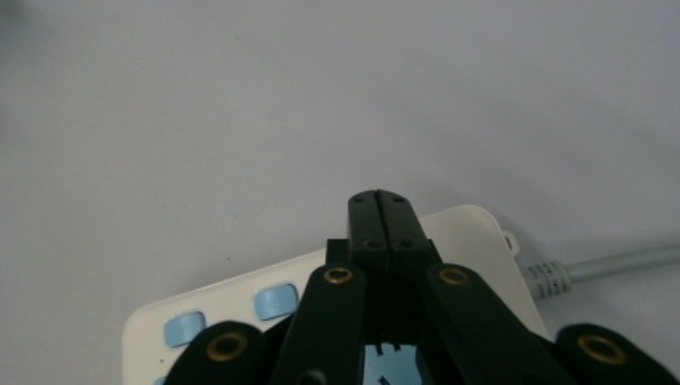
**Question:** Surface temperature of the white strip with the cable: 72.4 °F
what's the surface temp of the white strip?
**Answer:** 72.4 °F

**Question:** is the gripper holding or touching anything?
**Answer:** Nothing is visibly held between the fingers, and it's unclear whether they touch the white strip below.

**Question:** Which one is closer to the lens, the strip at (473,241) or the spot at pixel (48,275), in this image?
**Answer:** The strip at (473,241)

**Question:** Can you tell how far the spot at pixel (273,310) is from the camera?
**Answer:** 5.4 in

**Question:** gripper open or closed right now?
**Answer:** The gripper is closed, with its fingertips together.

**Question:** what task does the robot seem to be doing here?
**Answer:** It seems to be working with a white power strip, maybe about to press one of its switches or pick it up.

